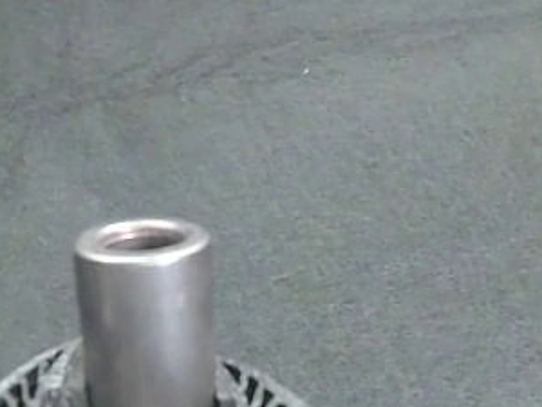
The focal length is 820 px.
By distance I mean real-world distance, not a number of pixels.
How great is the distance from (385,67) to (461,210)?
0.191 ft

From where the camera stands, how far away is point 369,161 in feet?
0.90

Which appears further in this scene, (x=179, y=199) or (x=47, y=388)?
(x=179, y=199)

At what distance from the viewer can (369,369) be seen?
238 millimetres

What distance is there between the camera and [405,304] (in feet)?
0.83

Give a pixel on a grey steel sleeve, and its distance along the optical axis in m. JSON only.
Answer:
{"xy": [141, 337], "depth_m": 0.108}

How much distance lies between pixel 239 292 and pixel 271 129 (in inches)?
2.36

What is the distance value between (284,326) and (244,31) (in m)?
0.11

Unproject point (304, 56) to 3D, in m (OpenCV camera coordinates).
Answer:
(0.011, -0.050, 0.289)

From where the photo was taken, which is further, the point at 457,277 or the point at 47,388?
the point at 457,277

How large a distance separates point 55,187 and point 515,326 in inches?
5.72

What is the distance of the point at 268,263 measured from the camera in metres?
0.24

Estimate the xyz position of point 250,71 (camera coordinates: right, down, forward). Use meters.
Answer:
(-0.007, -0.044, 0.279)

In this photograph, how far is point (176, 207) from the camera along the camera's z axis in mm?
245

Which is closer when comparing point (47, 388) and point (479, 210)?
point (47, 388)

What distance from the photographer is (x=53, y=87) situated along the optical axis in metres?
0.25

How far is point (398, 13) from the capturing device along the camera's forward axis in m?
0.31

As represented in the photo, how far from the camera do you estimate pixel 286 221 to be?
0.835ft
